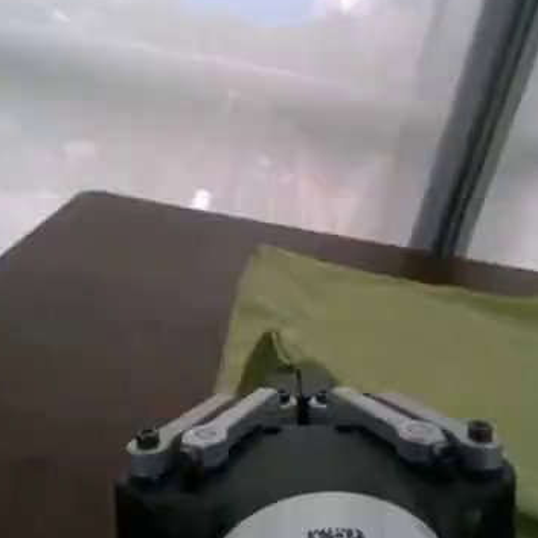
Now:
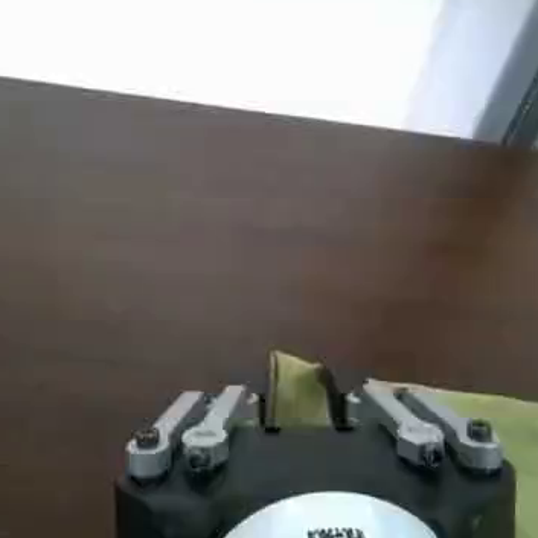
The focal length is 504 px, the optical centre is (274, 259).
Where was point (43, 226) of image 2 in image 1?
[132, 250]
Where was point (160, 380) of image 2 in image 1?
[191, 308]
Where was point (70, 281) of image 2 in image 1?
[147, 271]
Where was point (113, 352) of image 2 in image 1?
[168, 297]
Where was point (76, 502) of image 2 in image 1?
[151, 341]
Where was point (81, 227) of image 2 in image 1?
[152, 252]
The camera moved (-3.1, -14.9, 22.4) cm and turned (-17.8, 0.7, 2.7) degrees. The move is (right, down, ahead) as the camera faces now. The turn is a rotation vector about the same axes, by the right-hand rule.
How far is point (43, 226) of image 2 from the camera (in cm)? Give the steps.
Match in image 1: (132, 250)
Lens distortion: small
Without the rotation = (132, 250) rotated by (17.8, -0.7, -2.7) degrees = (113, 94)
Shift in y = 94 - 226 = -132 px
Pixels from centre = 94 - 259 = -165 px
Depth = (focal length * move down - pixels from centre * move ahead) / shift = (504 * (-14.9) - (-165) * 22.4) / (-132) = (-7509.6 - (-3696)) / (-132) = -3813.6 / (-132) = 28.9 cm
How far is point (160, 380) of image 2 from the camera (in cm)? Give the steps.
Match in image 1: (191, 308)
Lens distortion: small
Without the rotation = (191, 308) rotated by (17.8, -0.7, -2.7) degrees = (182, 154)
Shift in y = 154 - 380 = -226 px
Pixels from centre = 154 - 259 = -105 px
Depth = (focal length * move down - pixels from centre * move ahead) / shift = (504 * (-14.9) - (-105) * 22.4) / (-226) = (-7509.6 - (-2352)) / (-226) = -5157.6 / (-226) = 22.8 cm
